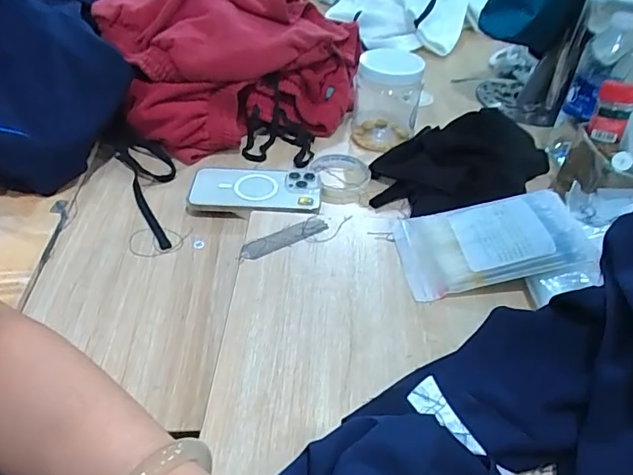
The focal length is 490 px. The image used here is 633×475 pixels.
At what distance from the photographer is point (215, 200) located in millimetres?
600

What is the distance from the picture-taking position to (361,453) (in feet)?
1.05

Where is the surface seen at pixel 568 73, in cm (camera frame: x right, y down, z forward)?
(40.6, -26.4, 79.1)

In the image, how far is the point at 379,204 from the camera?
0.64m

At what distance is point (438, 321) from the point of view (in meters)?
0.45

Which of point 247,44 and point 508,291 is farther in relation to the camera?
point 247,44

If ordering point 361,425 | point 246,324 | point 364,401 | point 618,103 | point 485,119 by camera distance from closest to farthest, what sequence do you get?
point 361,425
point 364,401
point 246,324
point 618,103
point 485,119

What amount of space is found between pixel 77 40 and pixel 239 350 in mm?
434

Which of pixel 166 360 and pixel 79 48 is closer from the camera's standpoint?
pixel 166 360

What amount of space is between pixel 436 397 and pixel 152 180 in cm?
46.0

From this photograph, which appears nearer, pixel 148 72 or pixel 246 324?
pixel 246 324

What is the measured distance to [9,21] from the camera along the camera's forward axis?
1.985 feet

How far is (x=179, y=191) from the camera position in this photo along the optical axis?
627mm

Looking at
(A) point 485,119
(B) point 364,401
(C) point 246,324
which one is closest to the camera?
(B) point 364,401

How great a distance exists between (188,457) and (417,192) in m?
0.45

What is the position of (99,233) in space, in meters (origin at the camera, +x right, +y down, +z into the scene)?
(-0.253, -0.005, 0.579)

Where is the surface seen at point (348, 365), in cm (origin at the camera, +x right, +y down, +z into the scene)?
(2.7, 10.8, 41.5)

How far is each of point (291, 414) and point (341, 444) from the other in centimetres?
5.8

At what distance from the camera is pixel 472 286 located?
0.47 m

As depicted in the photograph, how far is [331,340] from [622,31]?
1.789 ft

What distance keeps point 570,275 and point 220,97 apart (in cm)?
50.0

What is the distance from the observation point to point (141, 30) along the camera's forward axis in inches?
27.77

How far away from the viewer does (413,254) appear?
508 millimetres
